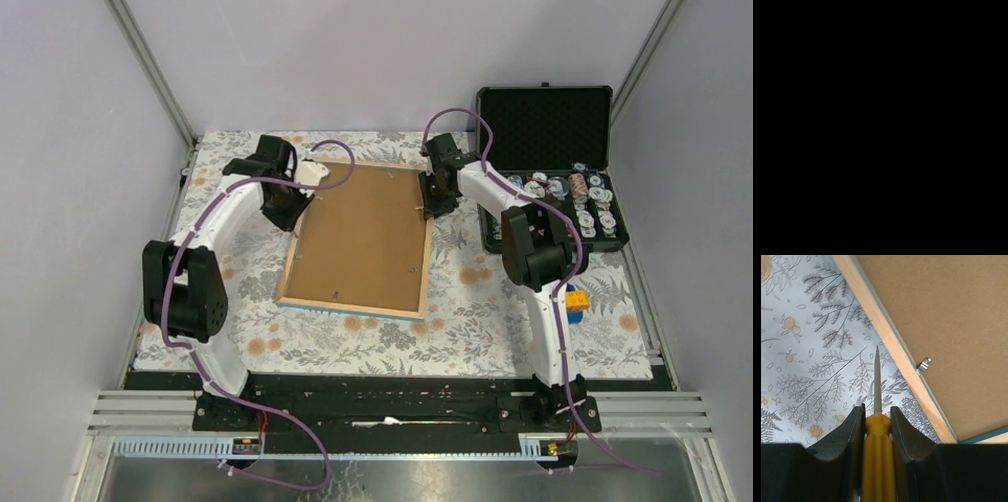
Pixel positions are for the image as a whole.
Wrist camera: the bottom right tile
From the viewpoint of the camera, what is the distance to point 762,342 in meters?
0.255

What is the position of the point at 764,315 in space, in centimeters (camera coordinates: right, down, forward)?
(-13.2, -6.9, 24.0)

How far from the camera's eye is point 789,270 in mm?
217

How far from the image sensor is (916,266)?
196 mm

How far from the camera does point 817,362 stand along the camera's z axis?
0.258 metres

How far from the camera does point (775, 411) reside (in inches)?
11.67

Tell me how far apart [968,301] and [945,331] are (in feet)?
0.107

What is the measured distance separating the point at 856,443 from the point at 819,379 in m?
0.197

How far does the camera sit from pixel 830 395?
0.276m

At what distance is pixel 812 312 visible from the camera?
233 mm

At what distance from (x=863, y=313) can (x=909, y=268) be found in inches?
2.42

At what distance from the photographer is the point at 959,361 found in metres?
0.229

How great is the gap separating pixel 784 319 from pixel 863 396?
12.5cm

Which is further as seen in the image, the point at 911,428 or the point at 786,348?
the point at 786,348

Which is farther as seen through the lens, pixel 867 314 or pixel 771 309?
pixel 771 309

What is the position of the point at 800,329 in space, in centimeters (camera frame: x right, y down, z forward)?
(-9.3, -5.4, 24.3)

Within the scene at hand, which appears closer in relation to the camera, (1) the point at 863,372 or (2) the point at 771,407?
(1) the point at 863,372
